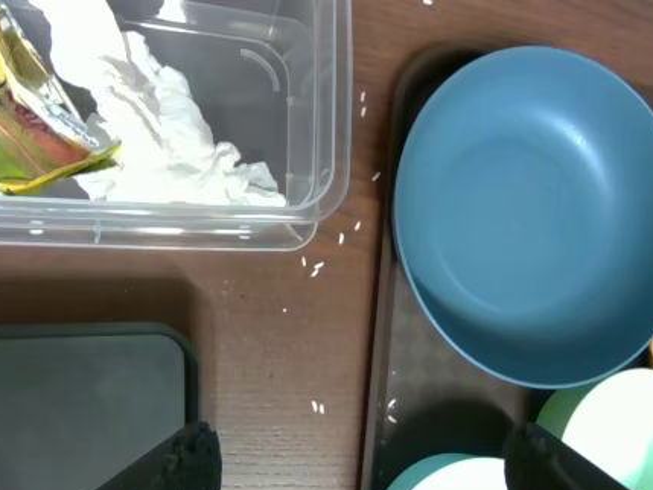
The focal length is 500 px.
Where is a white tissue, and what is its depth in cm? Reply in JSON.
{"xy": [175, 168], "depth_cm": 23.0}
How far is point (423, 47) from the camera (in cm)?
32.5
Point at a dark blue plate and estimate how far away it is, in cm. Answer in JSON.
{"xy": [544, 215], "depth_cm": 33.9}
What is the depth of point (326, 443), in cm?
29.9
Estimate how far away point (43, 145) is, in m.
0.21
